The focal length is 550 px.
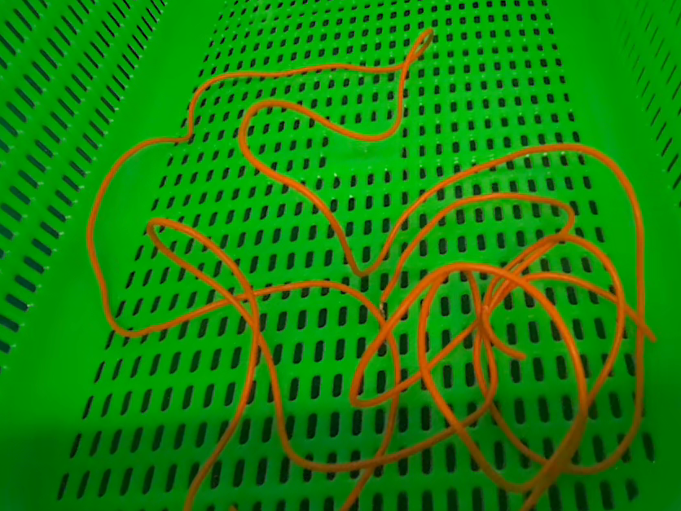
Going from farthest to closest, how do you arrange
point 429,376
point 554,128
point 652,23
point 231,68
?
1. point 231,68
2. point 554,128
3. point 652,23
4. point 429,376

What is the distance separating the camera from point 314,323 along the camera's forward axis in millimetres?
183

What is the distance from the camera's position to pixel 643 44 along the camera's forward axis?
192 millimetres

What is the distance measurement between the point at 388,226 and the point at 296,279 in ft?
0.125

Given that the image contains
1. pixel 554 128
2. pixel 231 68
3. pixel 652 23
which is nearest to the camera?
pixel 652 23

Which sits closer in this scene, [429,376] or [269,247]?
[429,376]

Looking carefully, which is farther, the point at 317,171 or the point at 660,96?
the point at 317,171

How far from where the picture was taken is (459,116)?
0.759 ft

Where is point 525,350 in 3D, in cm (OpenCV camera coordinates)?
(5.7, 2.8, 15.9)

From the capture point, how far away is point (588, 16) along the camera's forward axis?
0.249 m

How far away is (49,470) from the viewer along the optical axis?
17.3cm

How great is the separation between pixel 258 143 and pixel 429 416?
0.138 meters

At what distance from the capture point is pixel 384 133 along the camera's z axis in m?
0.231

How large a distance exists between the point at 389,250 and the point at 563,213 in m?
0.064

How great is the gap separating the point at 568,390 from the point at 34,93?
0.200m

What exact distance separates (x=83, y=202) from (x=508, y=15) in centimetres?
20.3

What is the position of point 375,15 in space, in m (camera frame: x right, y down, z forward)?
(0.021, -0.112, 0.291)

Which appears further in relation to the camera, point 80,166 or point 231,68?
point 231,68

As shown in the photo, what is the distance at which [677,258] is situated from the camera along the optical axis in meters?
0.156

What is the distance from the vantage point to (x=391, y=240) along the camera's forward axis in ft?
0.642

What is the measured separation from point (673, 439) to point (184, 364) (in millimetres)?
149

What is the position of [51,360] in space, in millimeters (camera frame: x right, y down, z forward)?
(-88, 32, 191)

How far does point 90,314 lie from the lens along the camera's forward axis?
0.204 metres
